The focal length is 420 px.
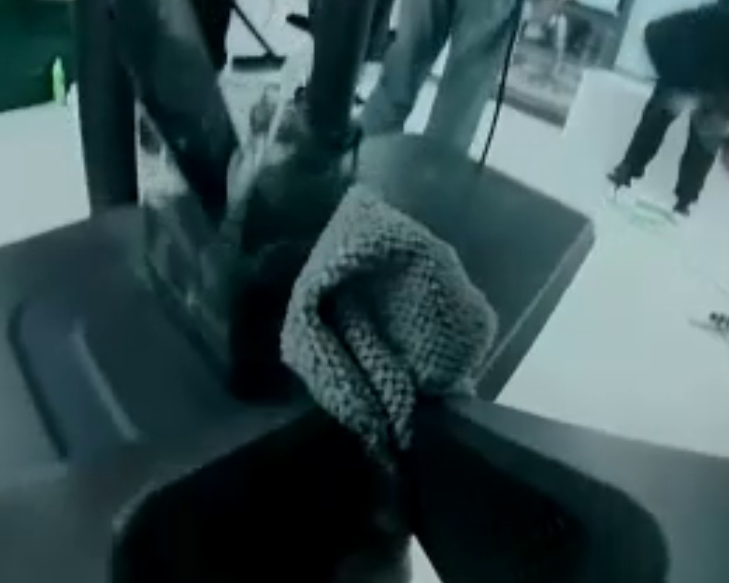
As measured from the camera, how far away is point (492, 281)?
296 millimetres

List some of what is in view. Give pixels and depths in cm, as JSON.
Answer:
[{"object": "grey knitted cloth", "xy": [388, 306], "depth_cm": 10.3}]

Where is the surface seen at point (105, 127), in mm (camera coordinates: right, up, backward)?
(-165, 96, -230)

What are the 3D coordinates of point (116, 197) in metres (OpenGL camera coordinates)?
(-0.171, 0.058, -0.263)

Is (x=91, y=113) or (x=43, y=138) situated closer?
(x=91, y=113)

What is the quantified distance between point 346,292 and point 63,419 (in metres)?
0.150

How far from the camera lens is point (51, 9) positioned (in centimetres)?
146.8

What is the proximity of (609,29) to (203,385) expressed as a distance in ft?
12.126

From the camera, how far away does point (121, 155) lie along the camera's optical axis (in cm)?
24.9

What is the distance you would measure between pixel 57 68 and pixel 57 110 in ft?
0.710

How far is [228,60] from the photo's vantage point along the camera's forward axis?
97.81 inches

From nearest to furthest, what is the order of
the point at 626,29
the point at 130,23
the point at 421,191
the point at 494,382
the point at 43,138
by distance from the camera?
1. the point at 130,23
2. the point at 494,382
3. the point at 421,191
4. the point at 43,138
5. the point at 626,29

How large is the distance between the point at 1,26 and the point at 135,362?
7.396ft

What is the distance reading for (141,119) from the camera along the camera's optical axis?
0.520ft

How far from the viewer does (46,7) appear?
1.437 metres

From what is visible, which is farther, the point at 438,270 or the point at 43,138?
the point at 43,138

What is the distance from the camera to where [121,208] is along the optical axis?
0.262 meters

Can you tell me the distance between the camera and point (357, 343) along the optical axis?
10.2 cm
